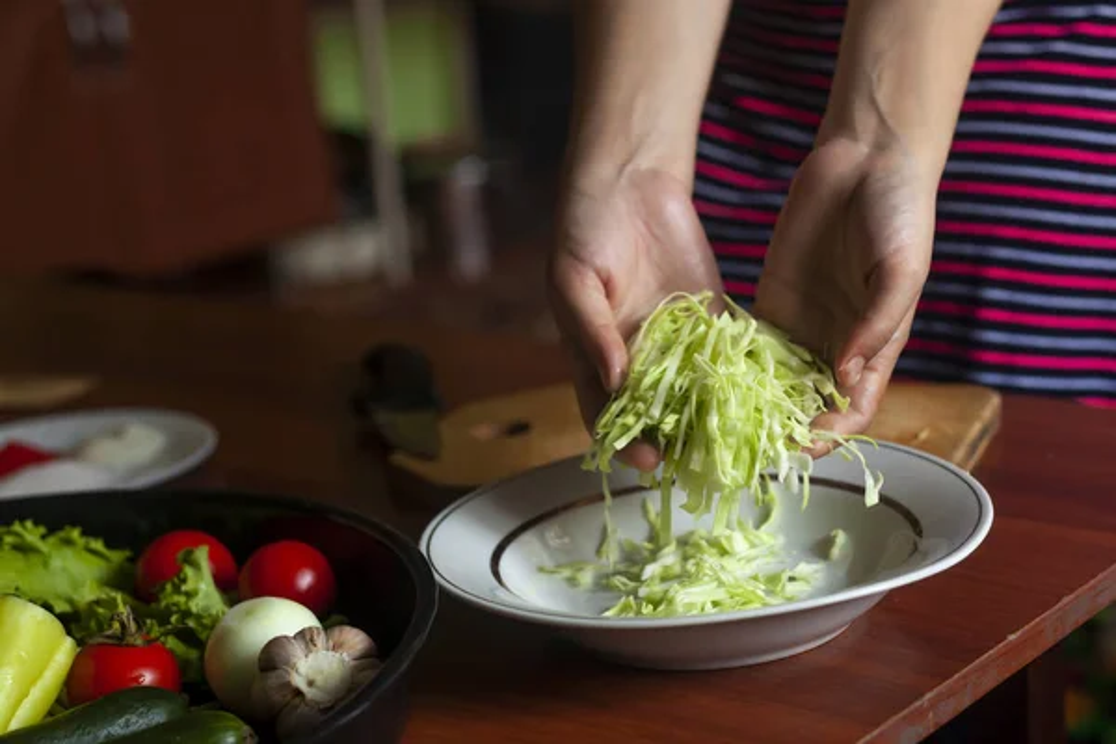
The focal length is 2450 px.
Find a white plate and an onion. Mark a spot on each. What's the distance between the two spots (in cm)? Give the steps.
White plate: pixel (571, 527), depth: about 117.4 cm
Onion: pixel (248, 646), depth: about 101.7 cm
Gap across the image: about 14.1 cm
Depth gap = 117.4 - 101.7 = 15.7 cm
Distance = sqrt(gap across the image^2 + depth gap^2) = sqrt(14.1^2 + 15.7^2) = 21.1 cm
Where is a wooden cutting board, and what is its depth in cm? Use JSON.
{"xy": [564, 434], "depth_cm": 133.9}
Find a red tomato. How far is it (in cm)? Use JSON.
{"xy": [119, 670], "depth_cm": 100.6}
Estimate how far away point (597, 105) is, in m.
1.328
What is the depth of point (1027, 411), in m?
1.341
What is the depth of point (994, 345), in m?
1.439
